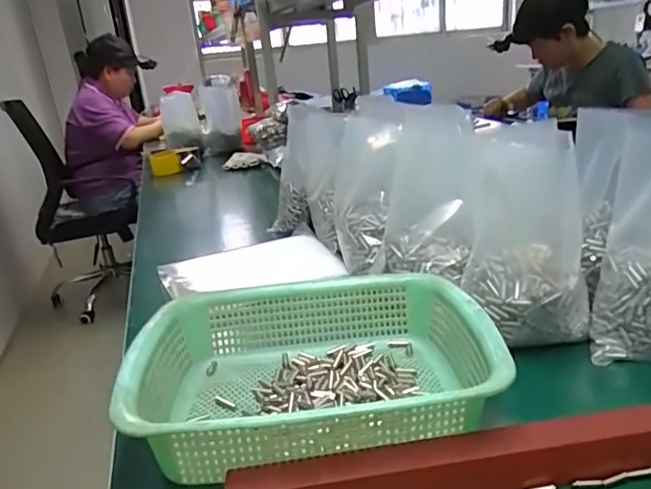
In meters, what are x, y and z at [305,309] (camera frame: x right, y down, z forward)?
(-0.021, 0.069, 0.544)

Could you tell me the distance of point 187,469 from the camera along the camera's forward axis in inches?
14.34

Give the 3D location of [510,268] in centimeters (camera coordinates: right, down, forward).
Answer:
(19.3, 2.5, 52.2)

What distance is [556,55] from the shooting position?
4.703ft

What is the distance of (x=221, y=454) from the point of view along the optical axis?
35.8 cm

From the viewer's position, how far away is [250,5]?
165.6 cm

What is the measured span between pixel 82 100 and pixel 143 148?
0.303 metres

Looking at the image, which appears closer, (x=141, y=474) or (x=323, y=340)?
(x=141, y=474)

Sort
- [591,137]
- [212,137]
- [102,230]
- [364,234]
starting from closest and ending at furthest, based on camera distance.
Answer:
[591,137] → [364,234] → [212,137] → [102,230]

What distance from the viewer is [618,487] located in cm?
35.7

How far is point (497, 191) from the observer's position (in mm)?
528

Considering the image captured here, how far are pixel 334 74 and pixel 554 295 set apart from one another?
169.4cm

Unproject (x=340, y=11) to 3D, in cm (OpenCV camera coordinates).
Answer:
(5.1, -78.6, 170.5)

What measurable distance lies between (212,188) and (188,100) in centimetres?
34.7

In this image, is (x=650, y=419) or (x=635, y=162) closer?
(x=650, y=419)

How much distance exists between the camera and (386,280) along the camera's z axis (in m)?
0.547

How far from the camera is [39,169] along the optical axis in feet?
7.200

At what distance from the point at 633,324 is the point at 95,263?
238.7 centimetres

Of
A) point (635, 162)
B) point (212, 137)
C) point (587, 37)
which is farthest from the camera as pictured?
point (212, 137)

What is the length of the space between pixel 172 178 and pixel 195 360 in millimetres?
1047

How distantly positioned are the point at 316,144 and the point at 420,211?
0.975 ft

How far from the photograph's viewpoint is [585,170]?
0.583 metres

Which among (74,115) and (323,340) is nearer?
(323,340)
